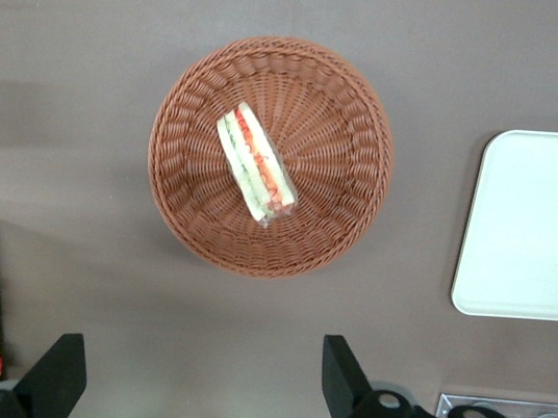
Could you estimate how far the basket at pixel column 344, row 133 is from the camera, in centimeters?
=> Roughly 51.5 cm.
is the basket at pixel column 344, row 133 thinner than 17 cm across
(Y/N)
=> N.
